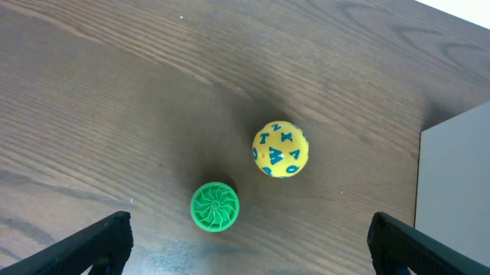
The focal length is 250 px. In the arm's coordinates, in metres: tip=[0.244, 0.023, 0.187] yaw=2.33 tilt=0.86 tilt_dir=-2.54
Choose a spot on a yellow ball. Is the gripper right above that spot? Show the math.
Yellow ball: at (281, 144)
Going straight down, the gripper lands at: (213, 234)
Error right in the image ~ 0.060 m
Error up in the image ~ 0.086 m
Image right, in the arm's axes = (cos(yaw), sin(yaw)) = (cos(2.33), sin(2.33)) = (-0.688, 0.725)
Image up, in the arm's axes = (-sin(yaw), cos(yaw)) = (-0.725, -0.688)
Move = error right * image right + error up * image up = 0.060 * (-0.688, 0.725) + 0.086 * (-0.725, -0.688) = (-0.104, -0.016) m
New position = tip + move = (0.244, 0.023) + (-0.104, -0.016) = (0.140, 0.007) m
Distance to move = sqrt((-0.104)**2 + (-0.016)**2) = 0.105 m
Lined up (within 0.02 m)? 0.105 >= 0.02, so no
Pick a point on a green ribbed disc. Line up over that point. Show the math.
Green ribbed disc: at (215, 205)
Going straight down, the gripper lands at: (213, 234)
Error right in the image ~ -0.001 m
Error up in the image ~ 0.028 m
Image right, in the arm's axes = (cos(yaw), sin(yaw)) = (cos(2.33), sin(2.33)) = (-0.688, 0.725)
Image up, in the arm's axes = (-sin(yaw), cos(yaw)) = (-0.725, -0.688)
Move = error right * image right + error up * image up = -0.001 * (-0.688, 0.725) + 0.028 * (-0.725, -0.688) = (-0.020, -0.020) m
New position = tip + move = (0.244, 0.023) + (-0.020, -0.020) = (0.224, 0.003) m
Distance to move = sqrt((-0.020)**2 + (-0.020)**2) = 0.028 m
Lined up to begin with (within 0.02 m)? 0.028 >= 0.02, so no
